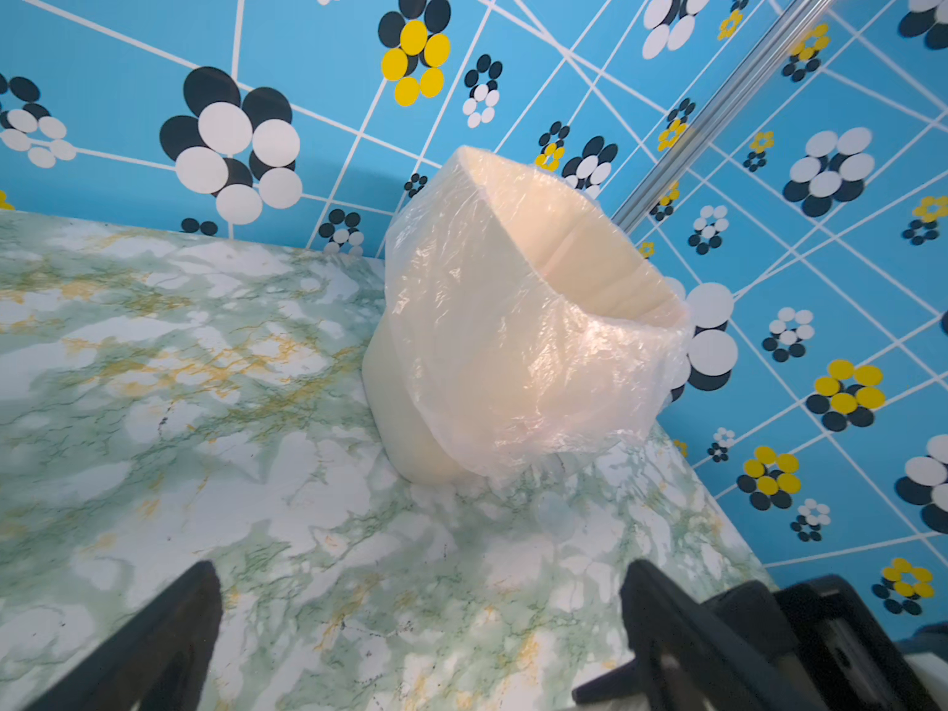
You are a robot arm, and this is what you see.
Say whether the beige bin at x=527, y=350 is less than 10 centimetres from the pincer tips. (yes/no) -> no
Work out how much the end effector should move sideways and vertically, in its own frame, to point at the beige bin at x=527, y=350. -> 7.4 centimetres to the right and 3.5 centimetres down
